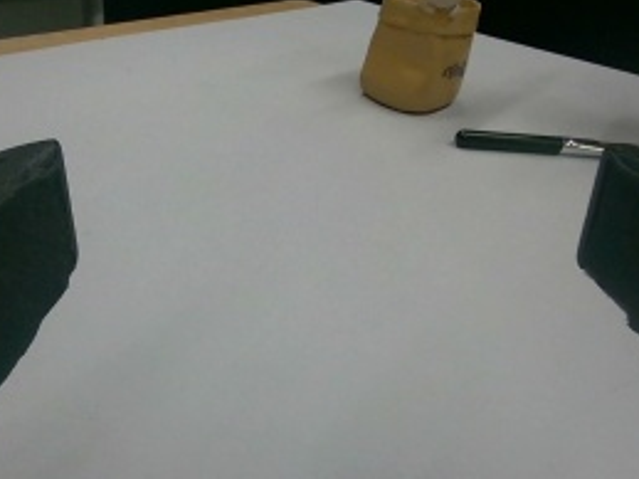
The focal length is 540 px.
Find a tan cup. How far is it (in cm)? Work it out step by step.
Position in the image: (418, 55)
Edge pixels: (401, 110), (430, 8)
Span in the image = √((430 − 401)² + (110 − 8)²) = 106 px
True span ≈ 7.4 cm
Distance = focal length × true span ÷ span in the image = 540 × 7.4 ÷ 106 = 37.7 cm
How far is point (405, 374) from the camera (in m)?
0.190
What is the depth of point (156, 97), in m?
0.379
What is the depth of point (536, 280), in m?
0.245
